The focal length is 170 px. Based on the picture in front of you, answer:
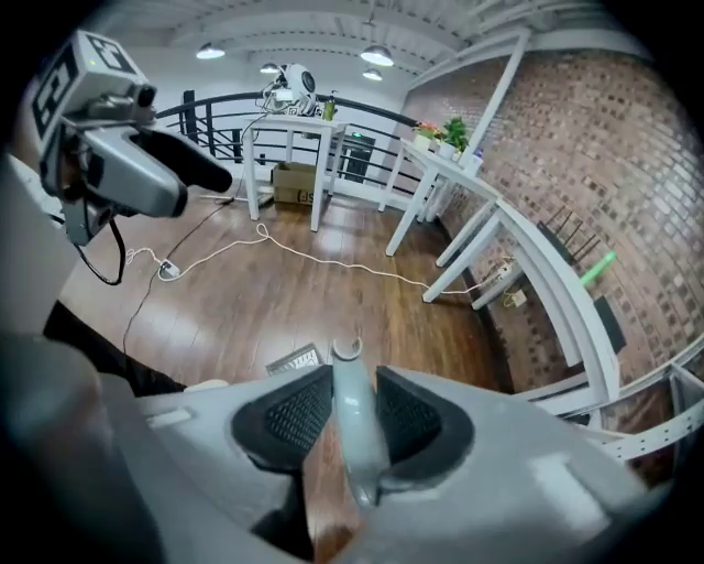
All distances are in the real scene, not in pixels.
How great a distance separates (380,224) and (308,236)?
74.9 cm

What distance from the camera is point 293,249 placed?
43.26 inches

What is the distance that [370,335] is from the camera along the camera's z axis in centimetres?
85.8

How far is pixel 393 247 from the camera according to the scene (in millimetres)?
1242

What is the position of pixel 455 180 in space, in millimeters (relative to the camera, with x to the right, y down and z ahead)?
(608, -605, 783)

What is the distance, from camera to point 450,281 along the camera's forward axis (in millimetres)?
898

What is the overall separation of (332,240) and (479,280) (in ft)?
4.234

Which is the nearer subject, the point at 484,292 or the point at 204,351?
the point at 204,351

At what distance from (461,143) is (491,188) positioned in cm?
35.1

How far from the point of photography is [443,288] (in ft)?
3.116

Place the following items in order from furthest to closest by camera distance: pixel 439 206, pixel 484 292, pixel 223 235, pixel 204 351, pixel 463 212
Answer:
pixel 439 206 > pixel 463 212 > pixel 484 292 > pixel 223 235 > pixel 204 351

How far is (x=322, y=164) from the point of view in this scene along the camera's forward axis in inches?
33.96

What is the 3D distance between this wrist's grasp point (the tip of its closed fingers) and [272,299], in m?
0.853

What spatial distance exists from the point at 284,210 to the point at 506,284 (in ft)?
6.140

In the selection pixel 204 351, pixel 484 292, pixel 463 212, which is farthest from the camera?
pixel 463 212

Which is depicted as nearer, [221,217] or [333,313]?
[333,313]

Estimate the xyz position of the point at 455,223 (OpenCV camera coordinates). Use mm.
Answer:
(1173, -682, 1631)

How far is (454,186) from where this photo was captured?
1636 mm

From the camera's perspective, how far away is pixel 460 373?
0.827 m

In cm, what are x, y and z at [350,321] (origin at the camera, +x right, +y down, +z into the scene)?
(-1.1, 20.6, 88.3)

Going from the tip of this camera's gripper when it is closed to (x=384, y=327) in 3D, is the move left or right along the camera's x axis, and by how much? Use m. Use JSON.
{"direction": "right", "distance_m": 0.189}

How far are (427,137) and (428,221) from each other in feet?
4.058

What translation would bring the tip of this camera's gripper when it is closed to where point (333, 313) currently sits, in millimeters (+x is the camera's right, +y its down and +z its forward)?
(-94, 111, 780)

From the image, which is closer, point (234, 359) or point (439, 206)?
point (234, 359)

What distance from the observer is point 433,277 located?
129.6 centimetres

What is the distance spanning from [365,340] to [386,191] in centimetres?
149.1

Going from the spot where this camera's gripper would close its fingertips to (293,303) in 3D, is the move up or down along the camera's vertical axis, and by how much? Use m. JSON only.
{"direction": "down", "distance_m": 0.056}
